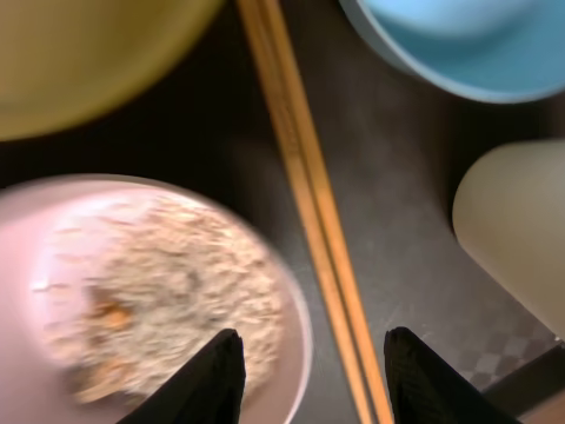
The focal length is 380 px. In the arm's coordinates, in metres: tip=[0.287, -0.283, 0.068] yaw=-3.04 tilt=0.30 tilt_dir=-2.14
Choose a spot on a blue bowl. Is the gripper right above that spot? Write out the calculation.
Blue bowl: at (502, 51)
Spot straight below the gripper: (279, 267)
Error right in the image ~ 0.083 m
Error up in the image ~ 0.082 m
Image right, in the arm's axes = (cos(yaw), sin(yaw)) = (cos(-3.04), sin(-3.04)) = (-0.995, -0.101)
Image up, in the arm's axes = (-sin(yaw), cos(yaw)) = (0.101, -0.995)
Move = error right * image right + error up * image up = 0.083 * (-0.995, -0.101) + 0.082 * (0.101, -0.995) = (-0.074, -0.090) m
Goal = tip + move = (0.287, -0.283) + (-0.074, -0.090) = (0.213, -0.373) m
Length of the move = sqrt((-0.074)**2 + (-0.090)**2) = 0.117 m
Lined up (within 0.02 m)? 0.117 >= 0.02, so no
